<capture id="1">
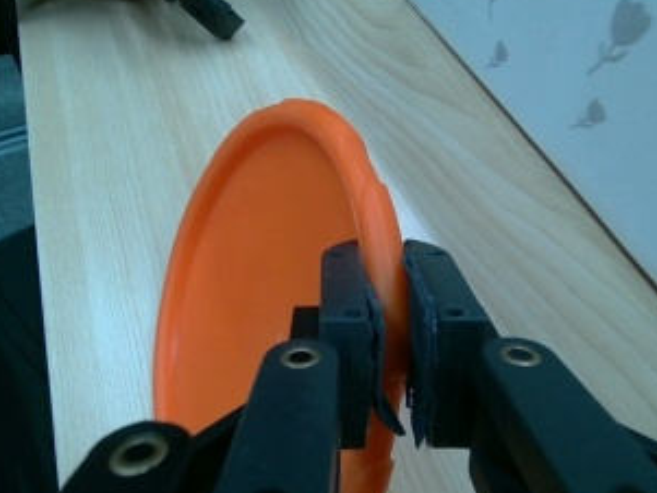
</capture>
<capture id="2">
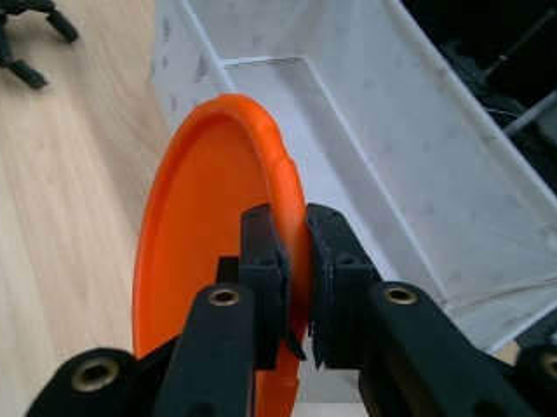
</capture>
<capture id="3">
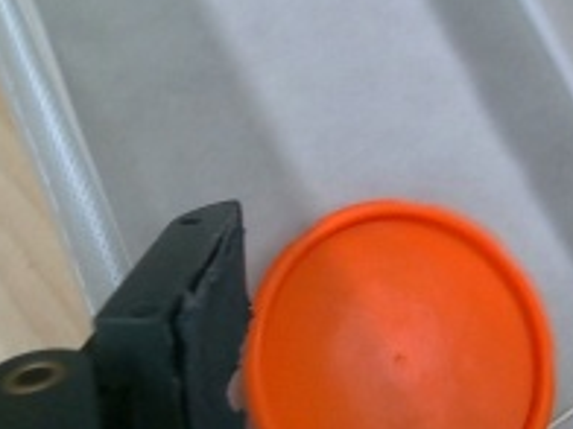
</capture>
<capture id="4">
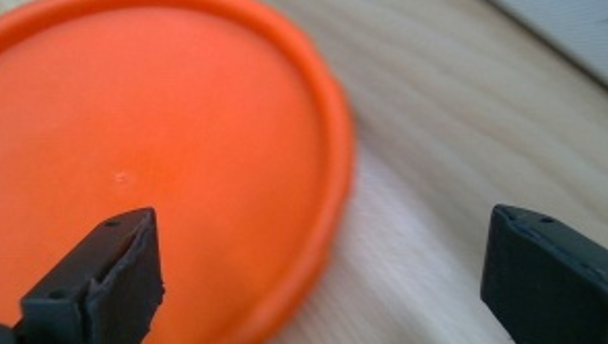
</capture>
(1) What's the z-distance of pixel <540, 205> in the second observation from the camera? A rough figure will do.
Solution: ~39 cm
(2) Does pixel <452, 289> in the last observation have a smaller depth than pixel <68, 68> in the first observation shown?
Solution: yes
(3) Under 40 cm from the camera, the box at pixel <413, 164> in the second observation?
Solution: no
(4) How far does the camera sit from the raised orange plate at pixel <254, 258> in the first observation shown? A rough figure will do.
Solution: ~19 cm
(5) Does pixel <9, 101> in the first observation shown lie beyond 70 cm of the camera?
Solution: yes
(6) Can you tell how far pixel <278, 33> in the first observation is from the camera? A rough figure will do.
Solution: ~35 cm
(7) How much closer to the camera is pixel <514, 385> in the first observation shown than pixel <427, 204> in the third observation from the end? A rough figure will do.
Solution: 45 cm
